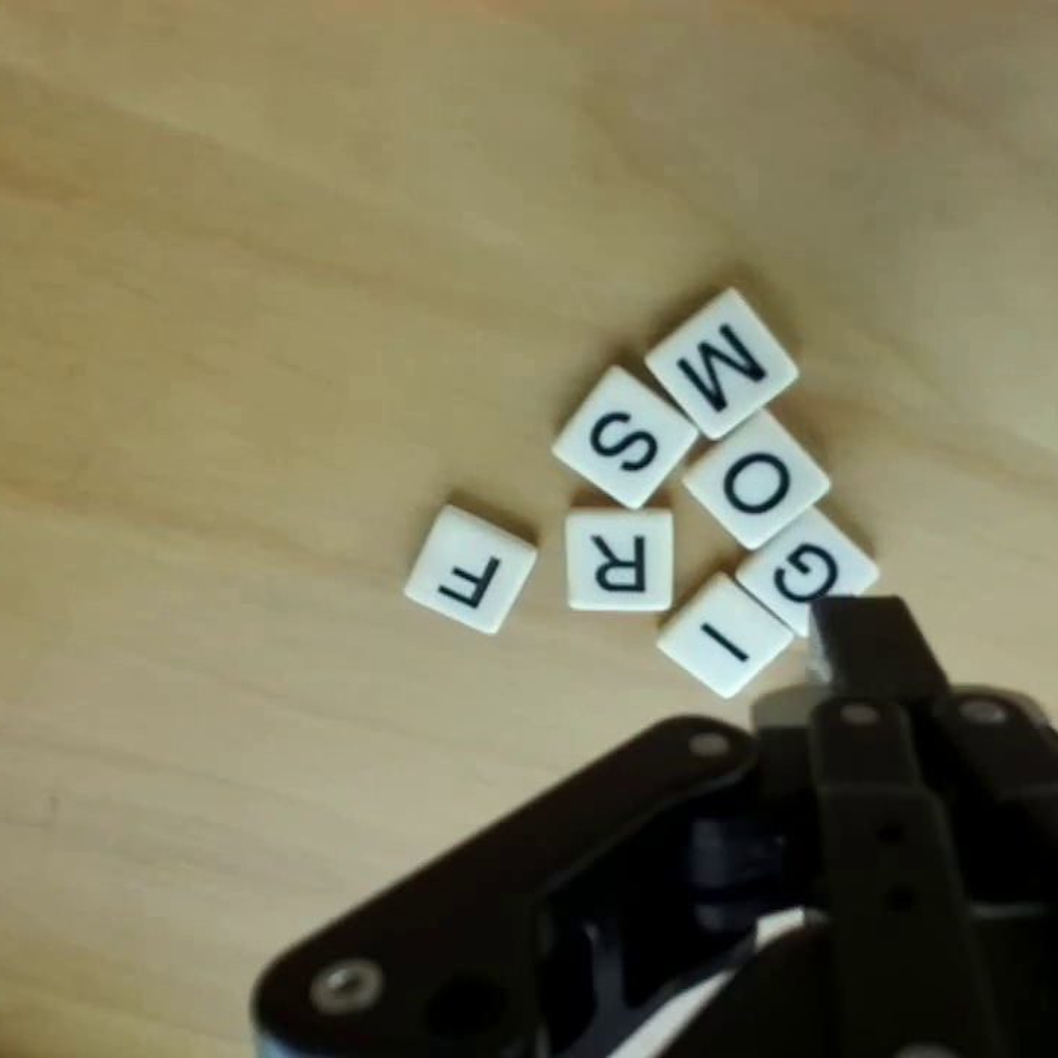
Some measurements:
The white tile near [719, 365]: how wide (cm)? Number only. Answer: 1.9
